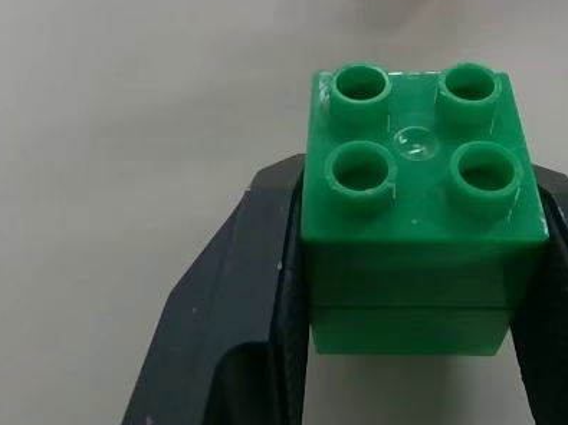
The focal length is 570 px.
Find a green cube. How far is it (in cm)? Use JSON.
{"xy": [424, 216], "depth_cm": 7.1}
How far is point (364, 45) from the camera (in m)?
0.168
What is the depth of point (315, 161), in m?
0.077
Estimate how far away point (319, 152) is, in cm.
7.8
